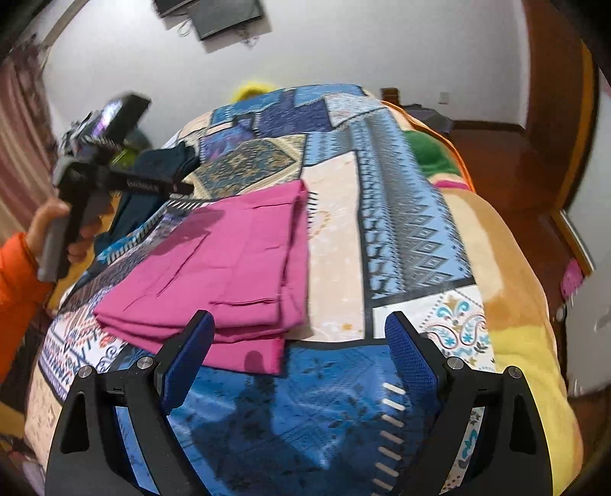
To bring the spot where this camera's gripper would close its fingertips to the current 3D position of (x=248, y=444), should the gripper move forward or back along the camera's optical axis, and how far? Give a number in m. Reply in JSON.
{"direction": "back", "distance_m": 0.031}

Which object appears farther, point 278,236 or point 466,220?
point 278,236

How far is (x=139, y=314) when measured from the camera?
161mm

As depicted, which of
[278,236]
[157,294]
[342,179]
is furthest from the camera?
[342,179]

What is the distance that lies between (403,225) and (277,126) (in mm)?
492

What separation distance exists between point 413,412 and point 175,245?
0.931 ft

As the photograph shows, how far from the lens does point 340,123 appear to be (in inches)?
17.25

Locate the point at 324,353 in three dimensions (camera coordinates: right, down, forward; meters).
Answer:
(0.018, 0.069, 0.152)

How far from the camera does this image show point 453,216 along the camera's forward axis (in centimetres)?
17.2

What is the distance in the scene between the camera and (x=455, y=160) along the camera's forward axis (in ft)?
0.885

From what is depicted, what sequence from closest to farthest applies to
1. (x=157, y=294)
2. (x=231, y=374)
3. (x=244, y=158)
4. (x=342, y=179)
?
(x=231, y=374)
(x=157, y=294)
(x=342, y=179)
(x=244, y=158)

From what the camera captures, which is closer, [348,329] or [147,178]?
[348,329]

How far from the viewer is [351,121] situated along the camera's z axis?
0.417 meters

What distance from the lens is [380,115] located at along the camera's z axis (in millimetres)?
380

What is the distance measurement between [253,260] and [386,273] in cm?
11.6

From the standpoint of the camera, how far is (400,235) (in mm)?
190

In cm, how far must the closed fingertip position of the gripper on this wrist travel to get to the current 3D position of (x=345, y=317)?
5.8

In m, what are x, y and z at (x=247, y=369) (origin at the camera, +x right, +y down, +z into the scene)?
(-0.033, 0.076, 0.139)

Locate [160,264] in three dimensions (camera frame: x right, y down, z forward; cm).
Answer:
(-15.5, 1.2, 23.2)

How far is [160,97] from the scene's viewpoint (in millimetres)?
1150

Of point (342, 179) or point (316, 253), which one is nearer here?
point (316, 253)

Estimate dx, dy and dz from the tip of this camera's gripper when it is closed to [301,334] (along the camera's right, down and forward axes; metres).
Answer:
(0.001, 0.025, 0.043)

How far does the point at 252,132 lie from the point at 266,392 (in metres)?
0.612

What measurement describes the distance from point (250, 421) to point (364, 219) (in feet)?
0.650

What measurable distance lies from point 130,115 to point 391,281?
0.287 metres

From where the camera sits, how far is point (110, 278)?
0.773 feet

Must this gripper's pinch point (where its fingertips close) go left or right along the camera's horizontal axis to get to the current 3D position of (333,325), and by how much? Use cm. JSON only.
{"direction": "right", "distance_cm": 2.6}
